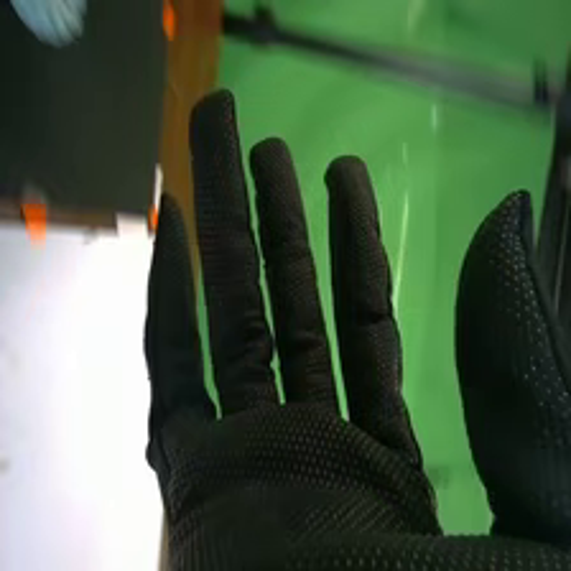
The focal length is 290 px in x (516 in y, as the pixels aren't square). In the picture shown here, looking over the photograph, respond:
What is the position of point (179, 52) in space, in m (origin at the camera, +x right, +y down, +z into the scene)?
(-0.121, -0.146, 0.320)

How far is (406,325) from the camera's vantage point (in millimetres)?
1239

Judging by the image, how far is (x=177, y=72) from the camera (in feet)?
1.042

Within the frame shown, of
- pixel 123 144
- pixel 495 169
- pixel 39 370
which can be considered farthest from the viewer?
pixel 495 169

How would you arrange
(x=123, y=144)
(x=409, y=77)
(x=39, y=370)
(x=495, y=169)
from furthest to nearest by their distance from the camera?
(x=495, y=169) → (x=409, y=77) → (x=123, y=144) → (x=39, y=370)

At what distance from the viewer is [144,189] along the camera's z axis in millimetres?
277

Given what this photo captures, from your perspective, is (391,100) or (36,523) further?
(391,100)

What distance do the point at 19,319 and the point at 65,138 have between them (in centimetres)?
7.1

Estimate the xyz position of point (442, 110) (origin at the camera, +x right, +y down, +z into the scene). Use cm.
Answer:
(63.9, -40.4, 118.9)

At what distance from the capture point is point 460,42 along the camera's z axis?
1149mm

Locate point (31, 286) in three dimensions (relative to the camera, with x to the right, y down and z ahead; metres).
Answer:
(-0.162, 0.001, 0.180)

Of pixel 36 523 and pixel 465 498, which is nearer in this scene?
pixel 36 523

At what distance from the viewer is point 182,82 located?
33.0cm

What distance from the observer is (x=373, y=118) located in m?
1.209

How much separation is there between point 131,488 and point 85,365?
0.108 m

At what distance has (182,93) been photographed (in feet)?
1.090

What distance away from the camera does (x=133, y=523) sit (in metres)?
0.305

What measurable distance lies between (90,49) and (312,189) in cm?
107.2

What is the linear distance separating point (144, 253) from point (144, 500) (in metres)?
0.160

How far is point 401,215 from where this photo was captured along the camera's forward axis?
122.5 cm

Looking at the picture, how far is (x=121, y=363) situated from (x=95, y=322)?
41 millimetres

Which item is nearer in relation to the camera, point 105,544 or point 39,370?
point 39,370

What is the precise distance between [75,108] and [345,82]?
115.2cm
